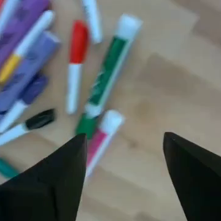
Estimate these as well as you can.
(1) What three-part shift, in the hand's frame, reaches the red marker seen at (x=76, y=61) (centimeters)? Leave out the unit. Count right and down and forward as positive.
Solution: (-4.3, -3.3, 9.3)
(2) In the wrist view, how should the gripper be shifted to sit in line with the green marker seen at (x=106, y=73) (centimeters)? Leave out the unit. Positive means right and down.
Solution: (-1.5, -2.3)
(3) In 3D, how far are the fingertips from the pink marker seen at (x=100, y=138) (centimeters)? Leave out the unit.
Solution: 9.8
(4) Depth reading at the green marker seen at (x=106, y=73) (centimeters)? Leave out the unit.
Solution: 17.8
